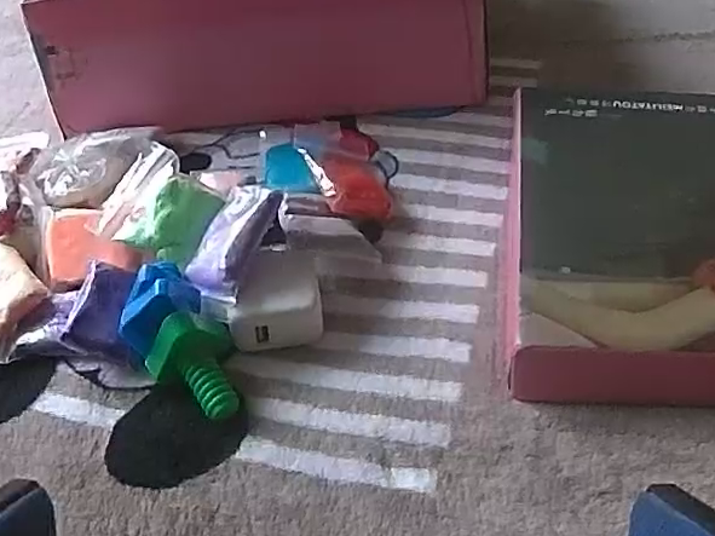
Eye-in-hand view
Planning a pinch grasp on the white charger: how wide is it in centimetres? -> ~4 centimetres
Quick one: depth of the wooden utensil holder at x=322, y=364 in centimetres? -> This photo doesn't show any wooden utensil holder.
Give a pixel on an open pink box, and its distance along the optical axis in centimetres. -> x=266, y=13, 50 centimetres
